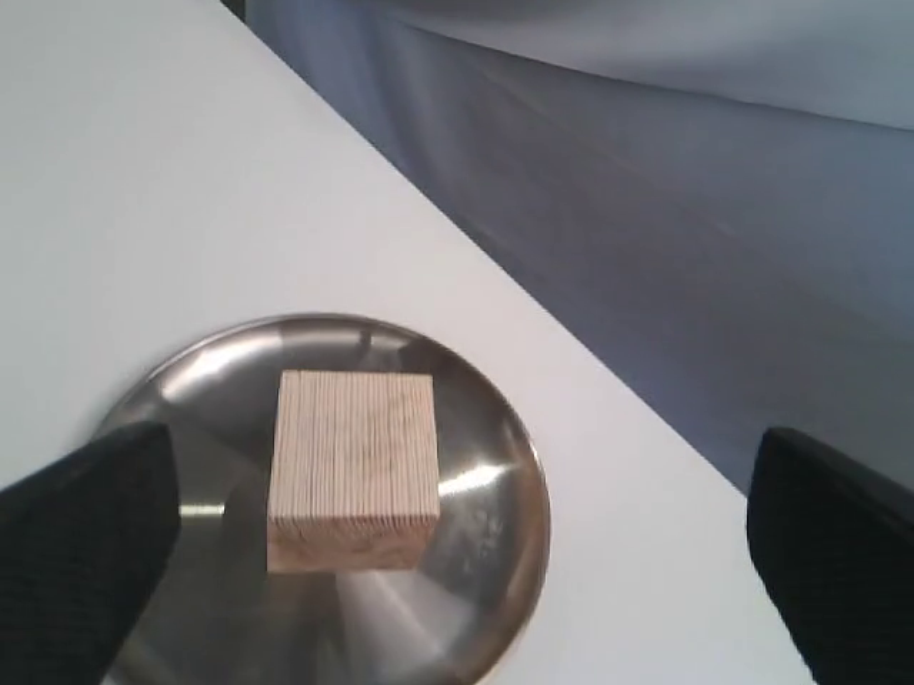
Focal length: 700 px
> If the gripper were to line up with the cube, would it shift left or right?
left
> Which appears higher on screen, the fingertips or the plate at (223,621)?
the fingertips
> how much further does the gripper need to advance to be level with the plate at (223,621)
0.182 m
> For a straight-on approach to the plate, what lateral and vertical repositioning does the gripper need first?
0.117 m to the left; 0.197 m down
